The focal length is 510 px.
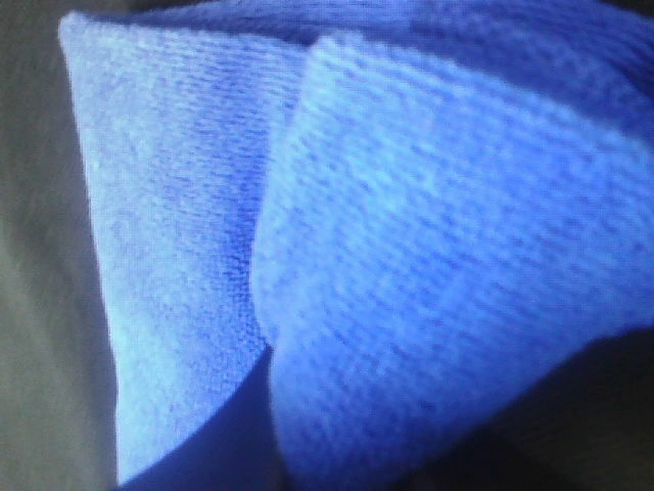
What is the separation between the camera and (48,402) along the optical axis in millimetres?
178

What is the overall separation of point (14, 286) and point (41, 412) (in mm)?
47

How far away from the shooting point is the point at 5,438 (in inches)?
7.89

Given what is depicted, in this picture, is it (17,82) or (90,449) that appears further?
(90,449)

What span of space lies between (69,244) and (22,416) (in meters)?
0.083

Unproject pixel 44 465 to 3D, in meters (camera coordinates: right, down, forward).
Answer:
(-0.104, 0.087, 0.190)

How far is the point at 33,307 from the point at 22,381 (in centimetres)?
3.4

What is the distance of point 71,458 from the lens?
0.179 m

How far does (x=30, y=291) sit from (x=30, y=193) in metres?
0.034

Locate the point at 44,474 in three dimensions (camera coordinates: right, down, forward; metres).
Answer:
(-0.105, 0.091, 0.191)

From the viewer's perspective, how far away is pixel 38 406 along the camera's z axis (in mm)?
182

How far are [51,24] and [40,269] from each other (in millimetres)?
74

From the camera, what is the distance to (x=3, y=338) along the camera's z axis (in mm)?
183

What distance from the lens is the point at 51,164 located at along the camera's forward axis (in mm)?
146

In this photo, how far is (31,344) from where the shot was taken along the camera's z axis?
175 mm

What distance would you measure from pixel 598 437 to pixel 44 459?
187 mm

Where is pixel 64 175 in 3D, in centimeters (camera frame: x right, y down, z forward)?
(-7.3, -1.5, 14.4)

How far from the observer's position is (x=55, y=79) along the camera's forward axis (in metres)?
0.136

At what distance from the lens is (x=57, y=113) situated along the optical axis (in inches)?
5.48
